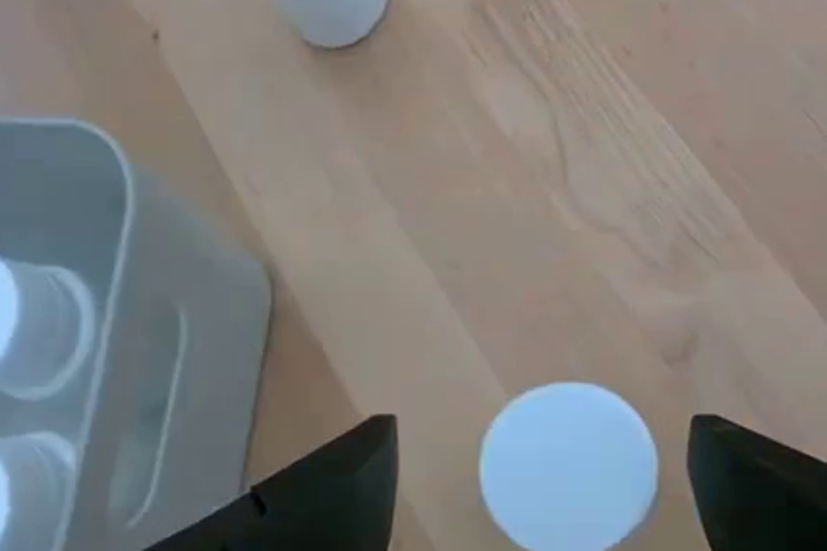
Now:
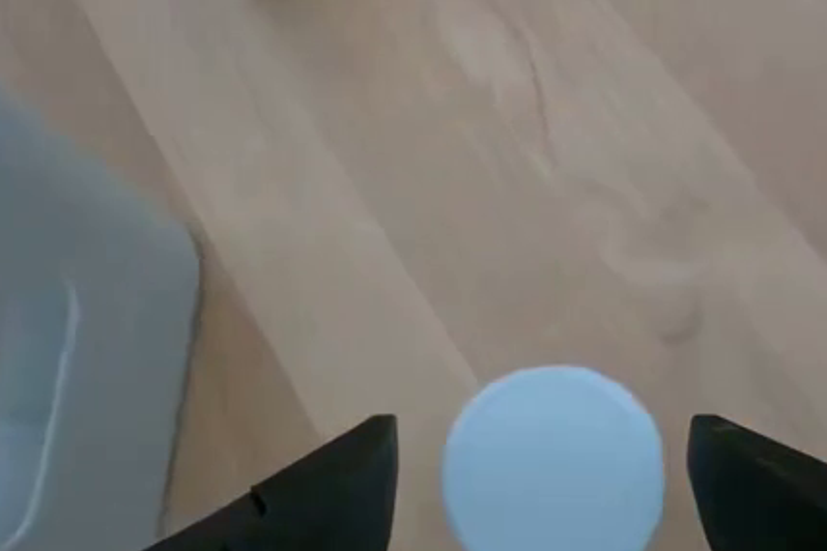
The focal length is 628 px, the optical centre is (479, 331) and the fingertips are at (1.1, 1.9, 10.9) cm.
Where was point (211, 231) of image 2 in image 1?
[278, 257]
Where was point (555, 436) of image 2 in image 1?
[571, 439]
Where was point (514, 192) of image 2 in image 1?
[538, 232]
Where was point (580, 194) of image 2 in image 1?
[594, 234]
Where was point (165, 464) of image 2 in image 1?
[243, 452]
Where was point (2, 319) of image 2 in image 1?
[140, 339]
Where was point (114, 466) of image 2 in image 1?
[208, 453]
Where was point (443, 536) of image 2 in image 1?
[479, 519]
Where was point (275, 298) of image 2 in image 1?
[332, 317]
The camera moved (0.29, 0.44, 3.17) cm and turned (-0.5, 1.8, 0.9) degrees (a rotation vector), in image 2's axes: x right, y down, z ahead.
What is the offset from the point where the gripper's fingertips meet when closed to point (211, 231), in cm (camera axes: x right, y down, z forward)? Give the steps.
Same point in image 1: (278, 257)
Lens distortion: small
With the camera's turn undone = (278, 257) rotated by (0.5, -1.8, -0.9) degrees = (255, 254)
Shift in x = 255 − 211 = 44 px
Pixels from centre = 255 − 479 = -224 px
Depth = (focal length × move right − pixels from centre × move ahead) / shift = (628 × 0.29 − (-224) × 3.17) / 44 = (182.12 − (-710.08)) / 44 = 892.2 / 44 = 20.3 cm
Right of the camera = (x − centre x) × depth / focal length = (211 − 479) × 20.3 / 628 = -8.7 cm
Down from the camera = (y − centre y) × depth / focal length = (231 − 331) × 20.3 / 628 = -3.2 cm
Offset = (right, down, depth) − fingertips = (-8.7, -3.2, 20.3) − (1.1, 1.9, 10.9) = (-9.8, -5.1, 9.4) cm
Between the fingers? no
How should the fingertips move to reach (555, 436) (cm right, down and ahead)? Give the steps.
Same point in image 1: (571, 439)
Lens distortion: small
With the camera's turn undone = (571, 439) rotated by (0.5, -1.8, -0.9) degrees = (552, 432)
Shift in y = 432 − 436 = -4 px, too small to triangulate
Estimated depth ≈ 11.5 cm
Right of the camera = (x − centre x) × depth / focal length = (555 − 479) × 11.5 / 628 = 1.4 cm
Down from the camera = (y − centre y) × depth / focal length = (436 − 331) × 11.5 / 628 = 1.9 cm
Offset = (right, down, depth) − fingertips = (1.4, 1.9, 11.5) − (1.1, 1.9, 10.9) = (0.3, 0.0, 0.6) cm
Between the fingers? maybe
